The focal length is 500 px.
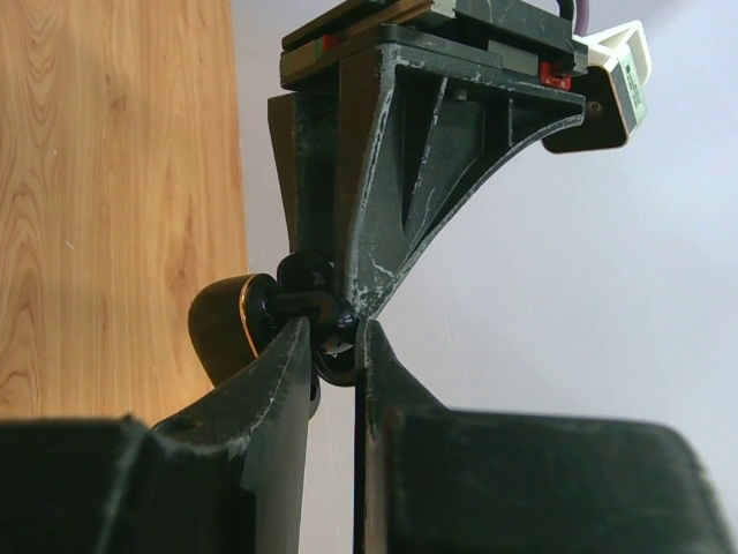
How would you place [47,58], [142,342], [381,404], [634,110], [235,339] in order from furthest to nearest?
[142,342] → [47,58] → [634,110] → [235,339] → [381,404]

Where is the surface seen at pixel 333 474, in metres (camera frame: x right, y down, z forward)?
(-0.041, 0.227, 0.566)

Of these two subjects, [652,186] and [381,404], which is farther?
[652,186]

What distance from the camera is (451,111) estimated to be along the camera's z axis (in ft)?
0.538

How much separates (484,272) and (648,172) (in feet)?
0.680

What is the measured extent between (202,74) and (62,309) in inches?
14.39

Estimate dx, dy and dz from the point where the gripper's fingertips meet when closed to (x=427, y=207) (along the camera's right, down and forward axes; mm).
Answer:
(32, -40, 18)

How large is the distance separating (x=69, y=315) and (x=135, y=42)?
0.274 metres

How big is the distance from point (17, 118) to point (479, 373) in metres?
0.476

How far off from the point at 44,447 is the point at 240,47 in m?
0.742

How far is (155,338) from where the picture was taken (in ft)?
1.344

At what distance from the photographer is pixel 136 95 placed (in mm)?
433

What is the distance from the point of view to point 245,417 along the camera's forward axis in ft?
0.254

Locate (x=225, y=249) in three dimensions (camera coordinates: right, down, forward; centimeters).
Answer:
(-16.7, -3.1, 56.6)

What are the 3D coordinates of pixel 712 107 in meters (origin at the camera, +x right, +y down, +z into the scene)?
(0.373, -0.184, 0.550)

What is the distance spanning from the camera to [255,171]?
2.115 feet

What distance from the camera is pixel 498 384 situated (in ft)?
1.800

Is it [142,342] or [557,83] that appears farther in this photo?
[142,342]

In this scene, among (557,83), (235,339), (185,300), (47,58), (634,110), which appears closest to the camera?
(235,339)

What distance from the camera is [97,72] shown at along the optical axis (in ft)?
1.261

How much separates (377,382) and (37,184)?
1.036 ft

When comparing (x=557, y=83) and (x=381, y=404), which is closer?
(x=381, y=404)

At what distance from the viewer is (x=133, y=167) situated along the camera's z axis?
1.359 feet

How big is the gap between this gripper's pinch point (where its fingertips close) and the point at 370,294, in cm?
1.9

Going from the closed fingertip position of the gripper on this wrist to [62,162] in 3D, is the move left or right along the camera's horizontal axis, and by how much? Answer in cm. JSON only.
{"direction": "left", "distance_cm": 20.1}

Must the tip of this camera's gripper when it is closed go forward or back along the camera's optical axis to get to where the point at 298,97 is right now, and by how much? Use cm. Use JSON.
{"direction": "forward", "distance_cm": 2.0}

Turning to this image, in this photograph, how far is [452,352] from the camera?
0.563 meters
